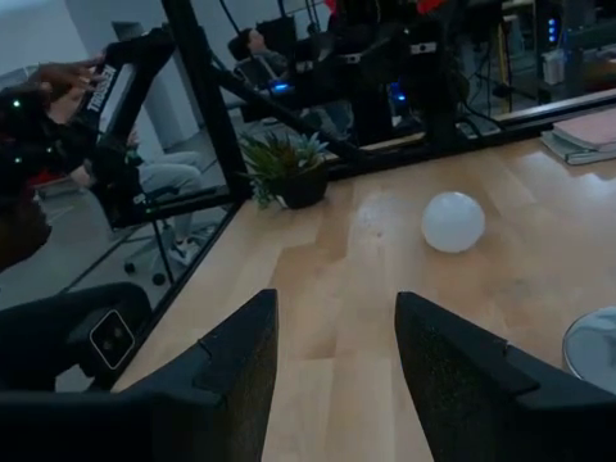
**Planning a pinch grasp: is the frosted globe narrower than the 0.04 m finger gap? Write 1 for yes and 0 for no.**
0

